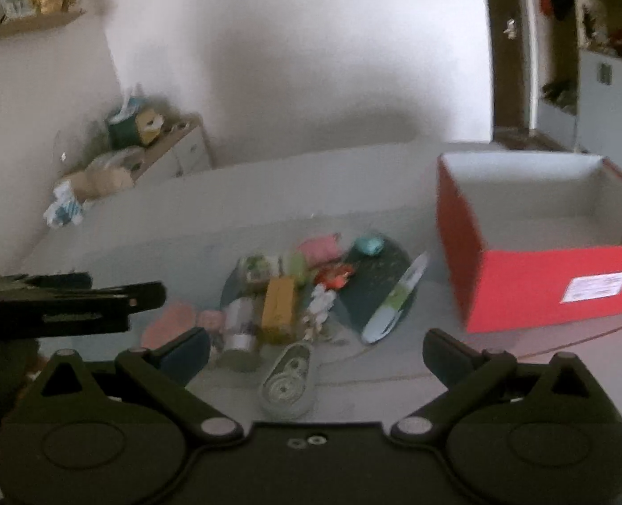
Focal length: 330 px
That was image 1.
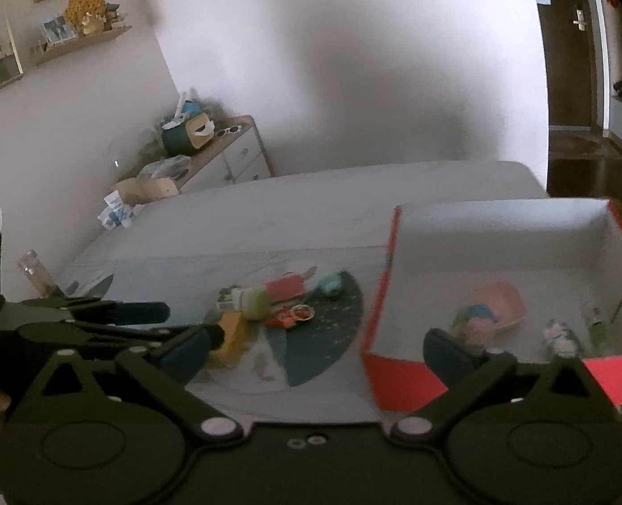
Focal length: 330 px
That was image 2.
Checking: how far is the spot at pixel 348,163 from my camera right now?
approx. 129.1 centimeters

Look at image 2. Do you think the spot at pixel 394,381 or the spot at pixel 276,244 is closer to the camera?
the spot at pixel 394,381

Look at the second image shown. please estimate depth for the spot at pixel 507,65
approx. 86.3 centimeters

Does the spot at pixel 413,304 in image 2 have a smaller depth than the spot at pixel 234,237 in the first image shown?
yep

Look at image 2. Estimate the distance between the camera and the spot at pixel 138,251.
approx. 68.6 centimeters

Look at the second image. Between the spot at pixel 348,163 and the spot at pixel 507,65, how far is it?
approx. 73.5 centimeters

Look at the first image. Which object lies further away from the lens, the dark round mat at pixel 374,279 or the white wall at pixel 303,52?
the white wall

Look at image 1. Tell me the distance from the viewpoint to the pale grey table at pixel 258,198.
approx. 54.6 centimeters

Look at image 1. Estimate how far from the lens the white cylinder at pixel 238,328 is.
approx. 29.2 centimeters

